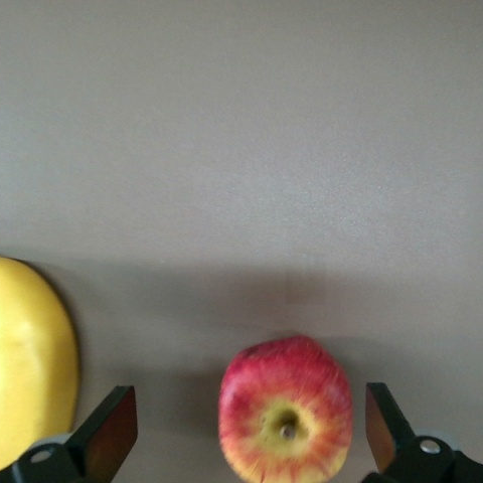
To help a person at the camera spot the banana at column 23, row 352, should I tell them it's right or left of the apple at column 285, row 413?
A. right
B. left
Answer: B
If a vertical crop line were drawn between the banana at column 23, row 352 and the apple at column 285, row 413, which side, left or right, should you keep to retain the apple at column 285, row 413?
A. right
B. left
Answer: A
